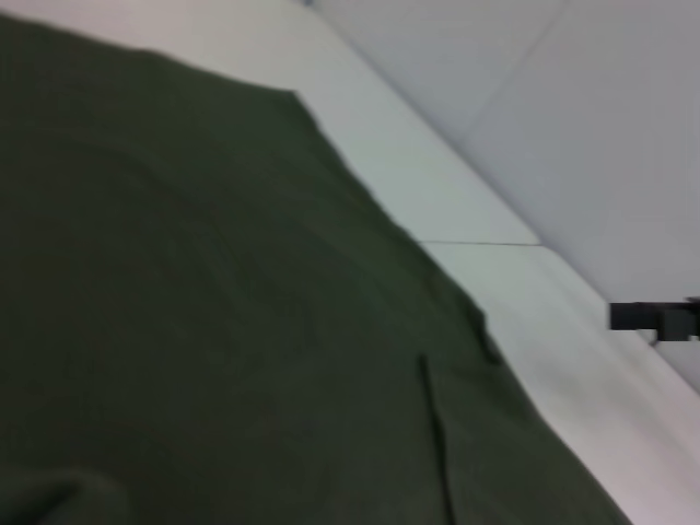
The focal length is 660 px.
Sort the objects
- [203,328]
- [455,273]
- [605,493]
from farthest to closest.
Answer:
[455,273] > [605,493] > [203,328]

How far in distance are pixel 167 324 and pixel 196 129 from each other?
0.253 metres

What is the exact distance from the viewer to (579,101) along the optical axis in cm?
81.8

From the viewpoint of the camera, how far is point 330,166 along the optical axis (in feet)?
2.175

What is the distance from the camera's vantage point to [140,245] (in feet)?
1.346

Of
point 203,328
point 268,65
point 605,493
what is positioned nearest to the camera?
point 203,328

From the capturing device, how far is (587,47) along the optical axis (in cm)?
80.7

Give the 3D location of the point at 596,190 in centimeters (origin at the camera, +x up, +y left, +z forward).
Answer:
(9.1, -30.6, 81.0)

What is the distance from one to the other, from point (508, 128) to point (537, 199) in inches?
4.05

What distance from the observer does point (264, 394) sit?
14.35 inches

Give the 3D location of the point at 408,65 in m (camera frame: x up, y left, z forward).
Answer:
(0.291, -0.095, 0.967)

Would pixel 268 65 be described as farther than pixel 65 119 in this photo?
Yes

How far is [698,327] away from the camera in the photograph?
481 millimetres

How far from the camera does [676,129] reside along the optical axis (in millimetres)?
751

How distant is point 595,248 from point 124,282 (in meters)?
0.613

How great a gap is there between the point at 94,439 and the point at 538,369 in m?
0.403

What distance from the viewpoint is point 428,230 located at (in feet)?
2.240

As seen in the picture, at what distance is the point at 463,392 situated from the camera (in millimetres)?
477

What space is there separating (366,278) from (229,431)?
226 millimetres

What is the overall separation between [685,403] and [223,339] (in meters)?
0.548

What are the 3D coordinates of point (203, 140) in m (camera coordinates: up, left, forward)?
(0.106, 0.116, 0.561)

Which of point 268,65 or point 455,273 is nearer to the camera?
point 455,273

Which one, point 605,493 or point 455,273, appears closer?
point 605,493
